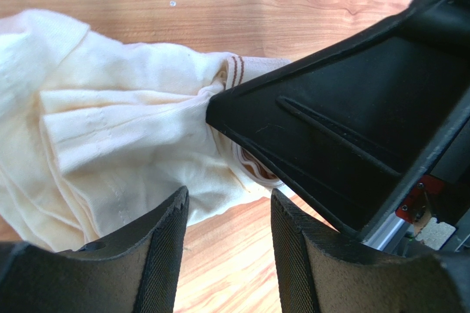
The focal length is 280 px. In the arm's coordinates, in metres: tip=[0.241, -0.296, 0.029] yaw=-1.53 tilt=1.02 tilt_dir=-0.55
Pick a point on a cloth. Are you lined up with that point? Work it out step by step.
Cloth: at (81, 137)
Going straight down, the gripper lands at: (227, 194)
Gap right in the picture ≈ -0.070 m
Gap up in the picture ≈ 0.031 m
Picture right, in the arm's axes = (cos(yaw), sin(yaw)) = (cos(-1.53), sin(-1.53)) = (0.041, -0.999)
Picture up, in the arm's axes = (-sin(yaw), cos(yaw)) = (0.999, 0.041)
Move = gap right × picture right + gap up × picture up = -0.070 × (0.041, -0.999) + 0.031 × (0.999, 0.041) = (0.028, 0.071) m
Goal = tip + move = (0.241, -0.296) + (0.028, 0.071) = (0.269, -0.225) m
Length of the move = √(0.028² + 0.071²) = 0.076 m
Lined up (within 0.02 m)? 0.076 ≥ 0.02, so no
